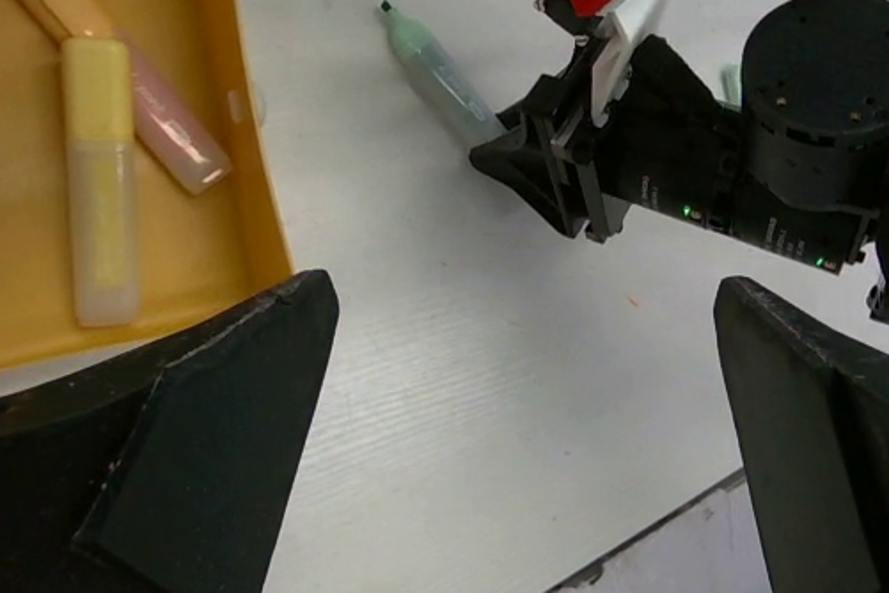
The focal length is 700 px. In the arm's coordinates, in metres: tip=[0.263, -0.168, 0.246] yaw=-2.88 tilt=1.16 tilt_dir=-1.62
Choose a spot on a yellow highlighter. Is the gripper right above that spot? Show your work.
Yellow highlighter: at (96, 63)
Where the gripper would land: (266, 311)
Error right in the image ~ -0.081 m
Error up in the image ~ 0.097 m
Image right, in the arm's axes = (cos(yaw), sin(yaw)) = (cos(-2.88), sin(-2.88)) = (-0.966, -0.259)
Image up, in the arm's axes = (-sin(yaw), cos(yaw)) = (0.259, -0.966)
Move = error right * image right + error up * image up = -0.081 * (-0.966, -0.259) + 0.097 * (0.259, -0.966) = (0.103, -0.073) m
Target = tip + move = (0.263, -0.168) + (0.103, -0.073) = (0.366, -0.241) m
Distance to move = sqrt(0.103**2 + (-0.073)**2) = 0.126 m
Lined up (within 0.02 m)? 0.126 >= 0.02, so no
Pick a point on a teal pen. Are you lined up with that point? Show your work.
Teal pen: at (428, 66)
Where the gripper would land: (266, 311)
Error right in the image ~ 0.074 m
Error up in the image ~ 0.137 m
Image right, in the arm's axes = (cos(yaw), sin(yaw)) = (cos(-2.88), sin(-2.88)) = (-0.966, -0.259)
Image up, in the arm's axes = (-sin(yaw), cos(yaw)) = (0.259, -0.966)
Move = error right * image right + error up * image up = 0.074 * (-0.966, -0.259) + 0.137 * (0.259, -0.966) = (-0.036, -0.152) m
Target = tip + move = (0.263, -0.168) + (-0.036, -0.152) = (0.227, -0.320) m
Distance to move = sqrt((-0.036)**2 + (-0.152)**2) = 0.156 m
Lined up (within 0.02 m)? 0.156 >= 0.02, so no
